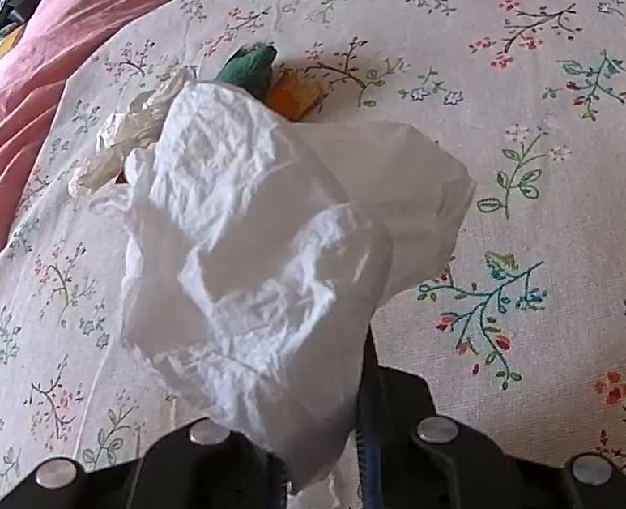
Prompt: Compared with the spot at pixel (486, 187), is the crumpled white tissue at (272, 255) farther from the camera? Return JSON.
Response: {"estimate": false}

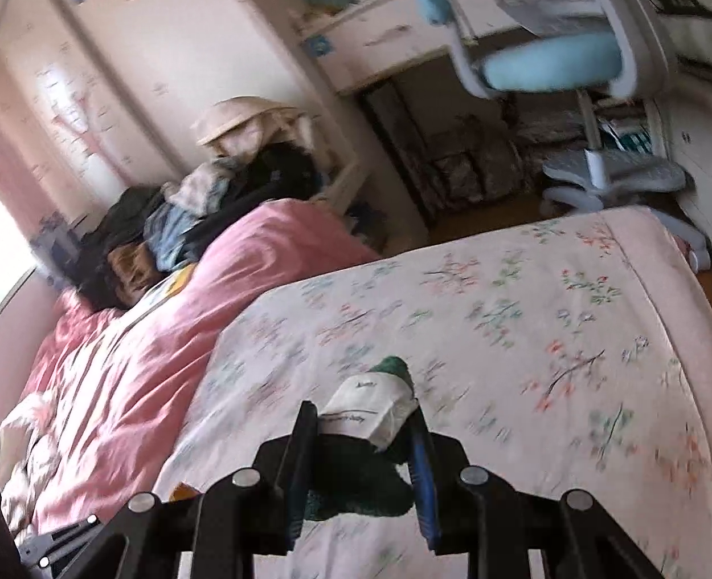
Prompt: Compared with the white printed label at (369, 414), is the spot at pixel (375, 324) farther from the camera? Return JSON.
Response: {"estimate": true}

